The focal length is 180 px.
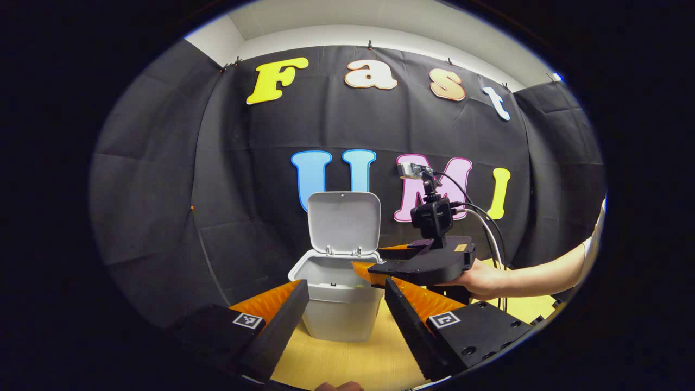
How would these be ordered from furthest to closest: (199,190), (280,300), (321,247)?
(199,190)
(321,247)
(280,300)

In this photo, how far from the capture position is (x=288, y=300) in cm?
9.9

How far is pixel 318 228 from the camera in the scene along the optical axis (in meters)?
0.475

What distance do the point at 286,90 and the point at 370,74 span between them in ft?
1.281

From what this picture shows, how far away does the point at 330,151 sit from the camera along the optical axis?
2.155ft

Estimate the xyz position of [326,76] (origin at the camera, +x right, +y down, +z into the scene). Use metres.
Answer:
(-0.093, -0.629, 0.590)

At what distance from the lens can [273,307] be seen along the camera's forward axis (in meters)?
0.085

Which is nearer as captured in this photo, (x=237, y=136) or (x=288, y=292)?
(x=288, y=292)

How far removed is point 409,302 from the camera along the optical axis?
0.304ft

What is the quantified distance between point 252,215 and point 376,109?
76.3 centimetres

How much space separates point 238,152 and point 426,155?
0.805 meters

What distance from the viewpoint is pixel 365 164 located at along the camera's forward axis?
26.08 inches

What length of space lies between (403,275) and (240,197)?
29.75 inches

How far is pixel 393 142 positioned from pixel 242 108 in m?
0.701

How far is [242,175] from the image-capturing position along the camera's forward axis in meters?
0.661

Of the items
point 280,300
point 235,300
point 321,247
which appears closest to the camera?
point 280,300

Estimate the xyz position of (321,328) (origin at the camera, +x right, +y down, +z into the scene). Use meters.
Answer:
(-0.066, 0.384, 0.334)

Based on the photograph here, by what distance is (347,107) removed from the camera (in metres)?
0.625

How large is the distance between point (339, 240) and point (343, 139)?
437 millimetres

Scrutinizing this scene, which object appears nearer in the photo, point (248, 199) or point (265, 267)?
point (248, 199)

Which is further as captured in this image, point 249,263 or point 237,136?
point 249,263

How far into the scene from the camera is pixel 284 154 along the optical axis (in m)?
0.653

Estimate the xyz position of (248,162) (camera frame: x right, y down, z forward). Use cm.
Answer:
(-42.3, -18.3, 65.4)
